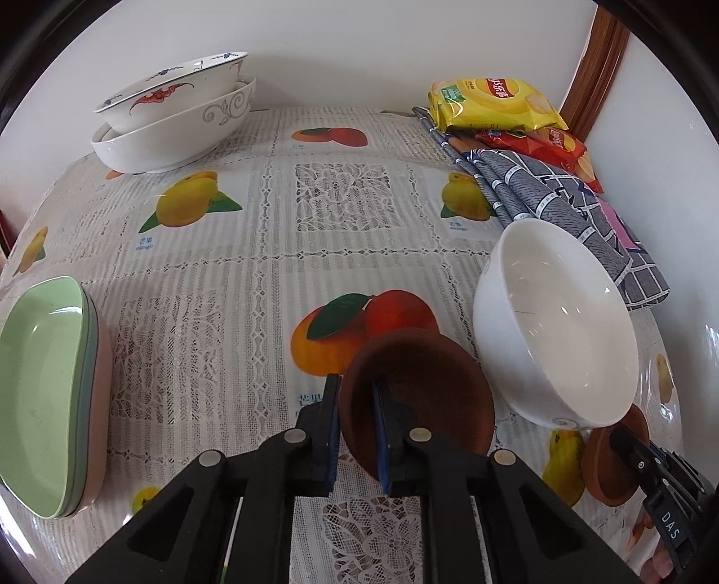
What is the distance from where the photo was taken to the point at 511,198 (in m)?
0.20

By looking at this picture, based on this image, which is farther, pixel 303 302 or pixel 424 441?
pixel 303 302

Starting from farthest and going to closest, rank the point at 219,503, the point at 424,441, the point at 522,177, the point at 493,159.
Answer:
the point at 493,159 → the point at 522,177 → the point at 424,441 → the point at 219,503

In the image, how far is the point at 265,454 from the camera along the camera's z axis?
6.7cm

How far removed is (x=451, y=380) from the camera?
12.6cm

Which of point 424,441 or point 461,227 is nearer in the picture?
point 424,441

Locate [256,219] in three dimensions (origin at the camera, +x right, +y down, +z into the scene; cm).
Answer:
(-7.2, -6.8, 18.5)

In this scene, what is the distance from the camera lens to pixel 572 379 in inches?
6.02

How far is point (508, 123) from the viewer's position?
9.75 inches

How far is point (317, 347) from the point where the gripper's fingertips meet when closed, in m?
0.03

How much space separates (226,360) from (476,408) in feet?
0.42

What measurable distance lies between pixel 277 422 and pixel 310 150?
9.73 inches

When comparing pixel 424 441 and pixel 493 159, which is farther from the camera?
pixel 493 159

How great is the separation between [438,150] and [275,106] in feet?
0.81

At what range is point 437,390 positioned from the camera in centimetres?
12.9

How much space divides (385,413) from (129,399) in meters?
0.14

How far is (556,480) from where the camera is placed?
0.382ft

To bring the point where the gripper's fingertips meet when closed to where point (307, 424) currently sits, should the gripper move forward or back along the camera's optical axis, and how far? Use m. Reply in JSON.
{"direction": "back", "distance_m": 0.044}

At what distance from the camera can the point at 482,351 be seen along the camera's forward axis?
12.6 centimetres

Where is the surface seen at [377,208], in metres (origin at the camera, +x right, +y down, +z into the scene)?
(0.018, -0.082, 0.206)

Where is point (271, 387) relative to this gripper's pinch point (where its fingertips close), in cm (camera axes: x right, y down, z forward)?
(-4.2, 0.2, 0.1)

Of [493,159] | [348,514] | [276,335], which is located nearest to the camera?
[348,514]

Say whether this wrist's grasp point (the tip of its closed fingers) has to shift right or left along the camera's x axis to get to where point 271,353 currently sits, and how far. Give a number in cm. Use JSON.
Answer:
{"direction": "left", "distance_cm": 4.3}

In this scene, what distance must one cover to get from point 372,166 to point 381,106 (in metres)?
0.23

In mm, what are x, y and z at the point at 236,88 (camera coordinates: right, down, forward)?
(-125, -237, 199)

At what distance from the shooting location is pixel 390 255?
0.18m

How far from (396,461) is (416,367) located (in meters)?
0.06
